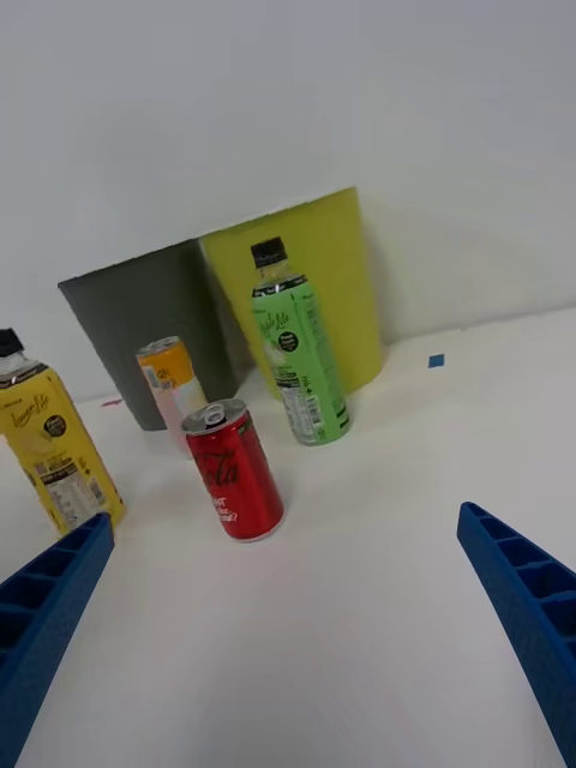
Looking at this picture, how long is the red can?
[A] 4 inches
[B] 2 inches
[C] 18 inches
[D] 9 inches
[A] 4 inches
Hey, how wide's the red can?
[A] 2 inches
[B] 1 inch
[A] 2 inches
Let me know the depth of the green bottle.
[A] 18 inches
[B] 4 inches
[C] 8 inches
[A] 18 inches
Between the red can at (237,469) and the green bottle at (298,349), how far is it?
[A] 2 inches
[B] 10 inches
[C] 3 inches
[D] 6 inches
[D] 6 inches
Report the depth value at the red can.
[A] 14 inches
[B] 9 inches
[C] 6 inches
[A] 14 inches
